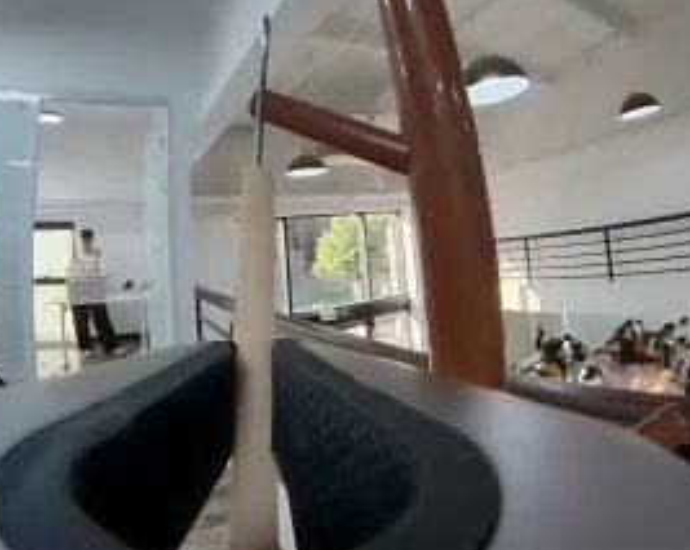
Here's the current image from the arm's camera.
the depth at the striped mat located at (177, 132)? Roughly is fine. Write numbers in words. not in this picture
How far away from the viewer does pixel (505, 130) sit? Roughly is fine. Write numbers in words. five hundred seventy-seven centimetres
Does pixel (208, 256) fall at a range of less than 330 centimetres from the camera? no
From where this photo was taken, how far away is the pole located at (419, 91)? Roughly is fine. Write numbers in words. sixteen centimetres
